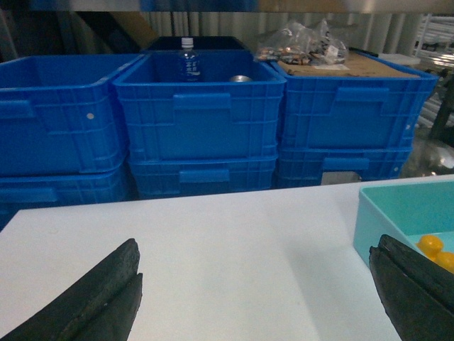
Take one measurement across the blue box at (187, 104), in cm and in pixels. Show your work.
True size ≈ 29.1 cm
Endpoints: (124, 107), (279, 101)
Apparent size = √((279 − 124)² + (107 − 101)²) = 155 px
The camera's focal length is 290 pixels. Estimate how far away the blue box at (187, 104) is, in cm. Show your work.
Depth = focal length × true size / apparent size = 290 × 29.1 / 155 = 54.4 cm
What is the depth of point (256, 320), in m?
0.342
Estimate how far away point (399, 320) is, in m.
0.090
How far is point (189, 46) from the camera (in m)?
0.787
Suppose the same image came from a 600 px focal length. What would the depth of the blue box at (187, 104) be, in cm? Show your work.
Depth = focal length × true size / apparent size = 600 × 29.1 / 155 = 112.6 cm
